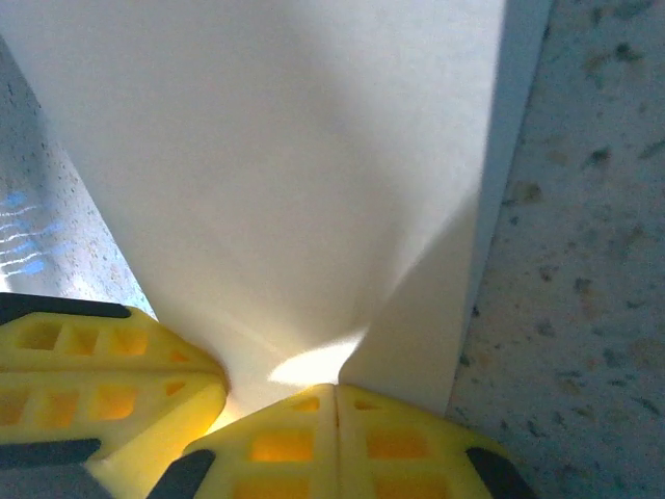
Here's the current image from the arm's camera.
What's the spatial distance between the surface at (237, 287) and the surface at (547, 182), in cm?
Around 7.7 cm.
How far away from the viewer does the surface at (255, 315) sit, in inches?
4.1 in or so.
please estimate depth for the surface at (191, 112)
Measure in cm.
9.2 cm or so.
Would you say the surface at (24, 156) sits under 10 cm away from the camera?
no
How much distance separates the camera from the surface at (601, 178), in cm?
Approximately 4.7 cm.
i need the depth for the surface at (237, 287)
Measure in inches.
4.1 in.
